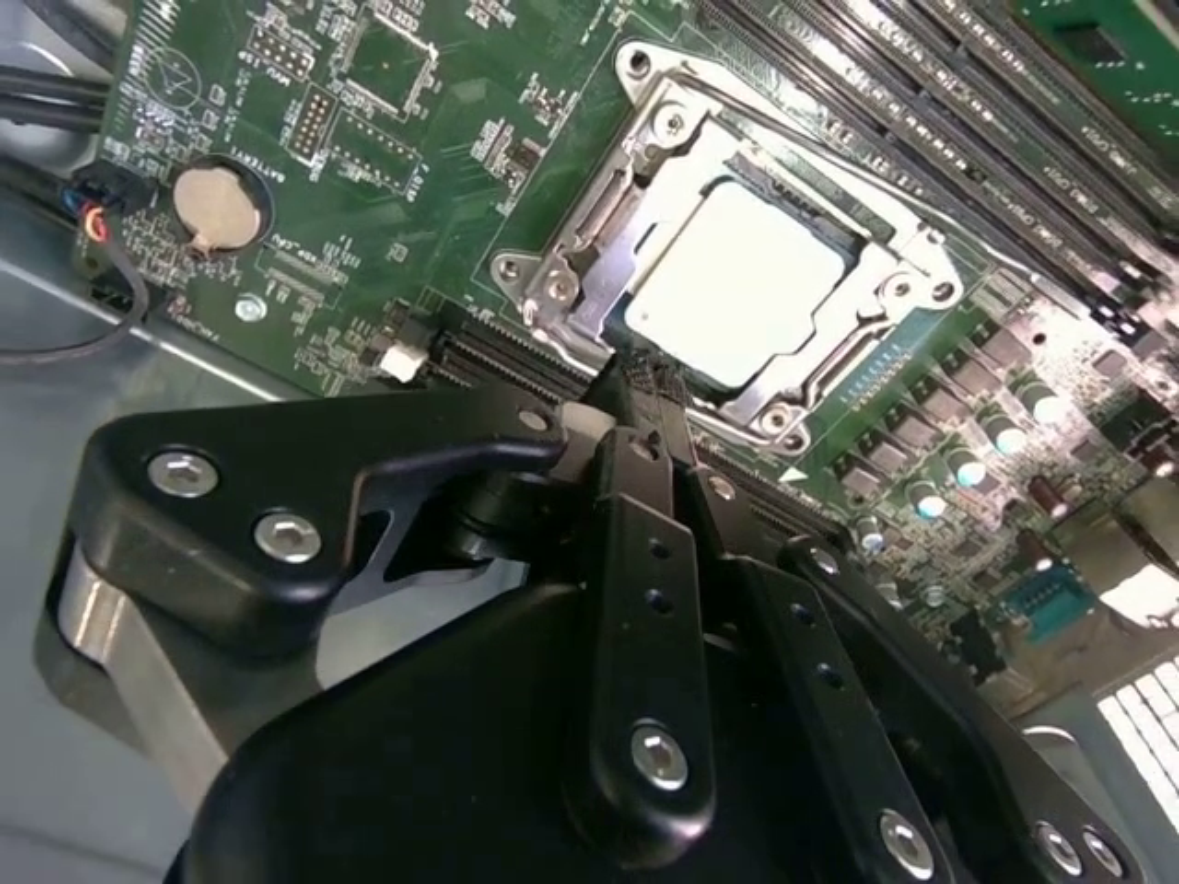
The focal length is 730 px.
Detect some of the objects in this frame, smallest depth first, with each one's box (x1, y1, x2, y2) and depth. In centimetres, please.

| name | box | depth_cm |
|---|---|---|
| black cable | [0, 230, 151, 368] | 16.3 |
| green motherboard | [101, 0, 1179, 630] | 16.7 |
| black memory slot | [879, 0, 1166, 241] | 16.8 |
| black cable | [0, 64, 109, 107] | 17.2 |
| black memory slot | [785, 0, 1137, 276] | 17.3 |
| black cable | [0, 96, 103, 133] | 17.3 |
| black memory slot | [698, 0, 1096, 293] | 17.6 |
| silver capacitor | [1019, 381, 1068, 425] | 19.2 |
| silver capacitor | [982, 414, 1028, 455] | 19.8 |
| silver capacitor | [945, 448, 987, 488] | 20.4 |
| silver capacitor | [908, 481, 949, 521] | 21.2 |
| silver capacitor | [855, 516, 886, 554] | 22.0 |

